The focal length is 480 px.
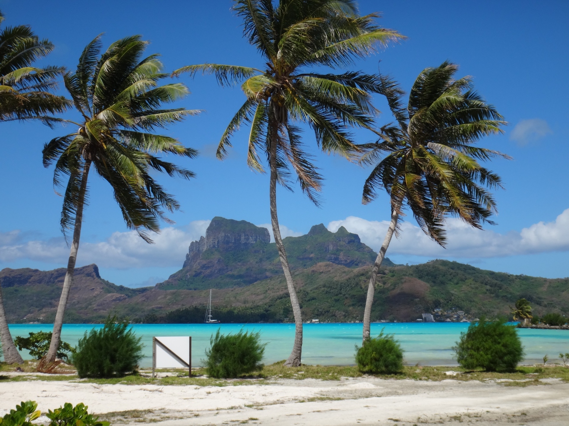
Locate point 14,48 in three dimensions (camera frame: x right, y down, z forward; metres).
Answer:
(-8.74, -5.35, 15.48)

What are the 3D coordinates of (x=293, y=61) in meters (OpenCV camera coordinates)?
(0.27, -4.66, 14.63)

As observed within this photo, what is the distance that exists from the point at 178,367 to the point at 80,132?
7.84m

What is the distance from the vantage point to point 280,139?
16.0 meters

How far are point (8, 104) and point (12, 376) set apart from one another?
7780 mm

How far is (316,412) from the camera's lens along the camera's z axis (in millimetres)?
7645

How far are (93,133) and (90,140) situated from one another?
121 centimetres

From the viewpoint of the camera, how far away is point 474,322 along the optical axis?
560 inches

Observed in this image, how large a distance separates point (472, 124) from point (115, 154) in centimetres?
1143

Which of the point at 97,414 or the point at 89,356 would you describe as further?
the point at 89,356

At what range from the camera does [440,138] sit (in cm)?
1664

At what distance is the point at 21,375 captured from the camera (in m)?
12.0

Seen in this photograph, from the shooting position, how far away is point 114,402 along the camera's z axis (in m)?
8.50

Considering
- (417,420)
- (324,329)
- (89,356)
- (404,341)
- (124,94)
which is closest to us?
(417,420)

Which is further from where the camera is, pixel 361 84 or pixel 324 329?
pixel 324 329

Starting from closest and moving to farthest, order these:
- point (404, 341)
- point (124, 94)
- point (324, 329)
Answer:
point (124, 94) < point (404, 341) < point (324, 329)

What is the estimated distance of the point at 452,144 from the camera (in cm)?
1686

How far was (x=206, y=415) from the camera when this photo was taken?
296 inches

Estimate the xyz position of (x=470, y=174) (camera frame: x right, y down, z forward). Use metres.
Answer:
(6.49, -1.35, 16.64)

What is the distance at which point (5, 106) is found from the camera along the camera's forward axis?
14156mm

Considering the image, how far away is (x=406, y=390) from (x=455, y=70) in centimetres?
1124

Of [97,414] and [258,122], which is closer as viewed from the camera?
[97,414]

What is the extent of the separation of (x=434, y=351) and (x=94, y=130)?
83.0 ft
